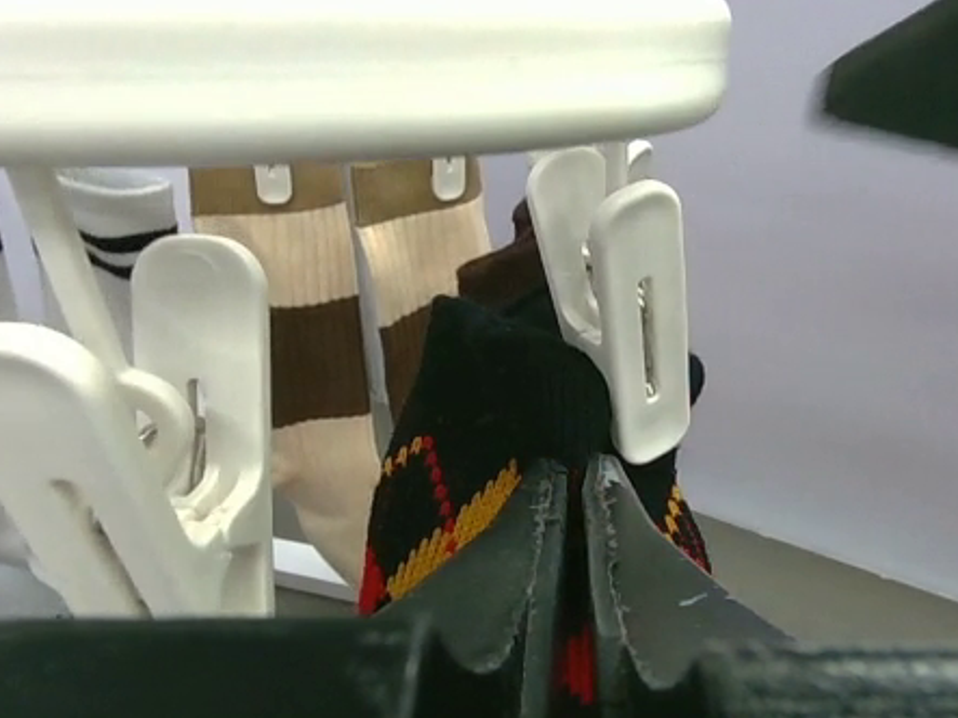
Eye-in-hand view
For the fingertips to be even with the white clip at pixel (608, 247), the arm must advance 1.4 cm.
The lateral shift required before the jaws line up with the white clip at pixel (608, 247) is 0.5 cm to the right.
